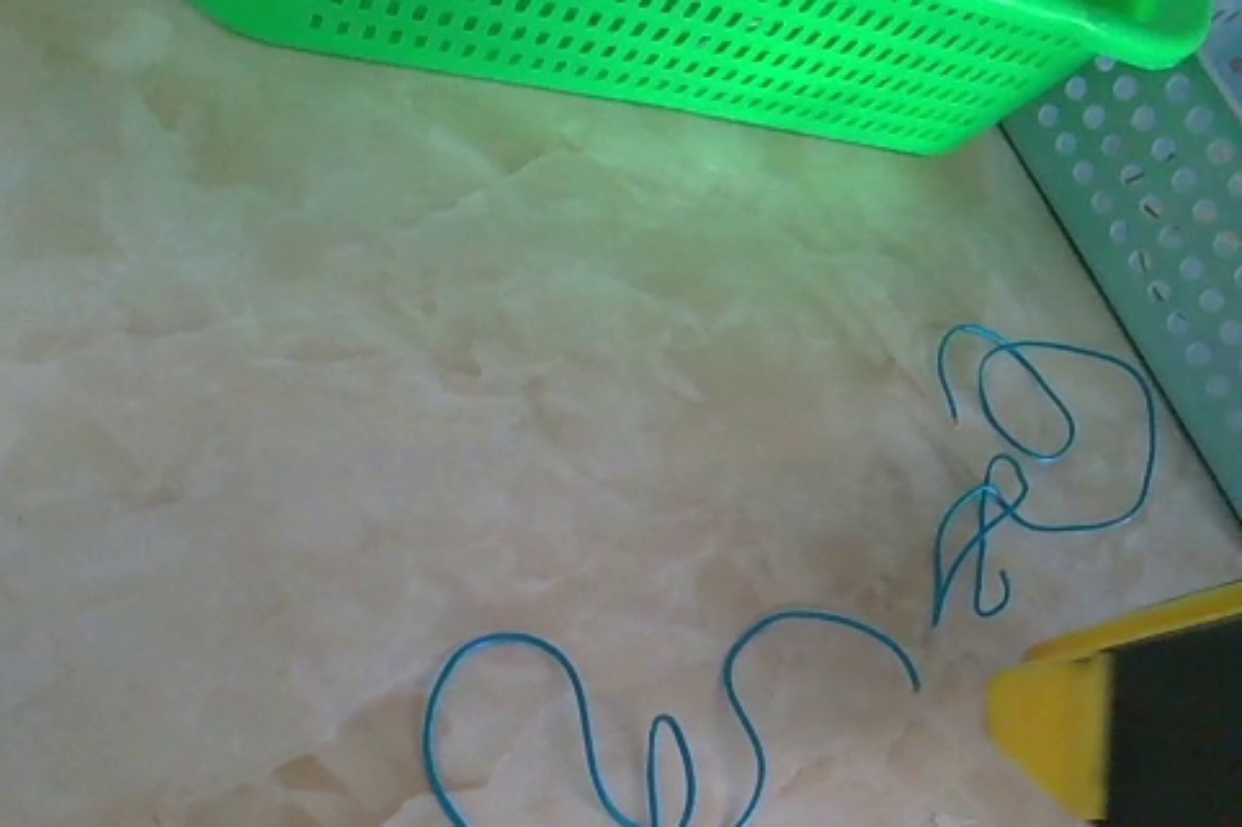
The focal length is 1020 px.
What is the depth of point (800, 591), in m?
0.294
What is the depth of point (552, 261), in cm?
30.3
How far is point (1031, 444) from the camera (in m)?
0.367
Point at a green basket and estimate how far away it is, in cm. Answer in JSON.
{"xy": [892, 29], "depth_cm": 30.9}
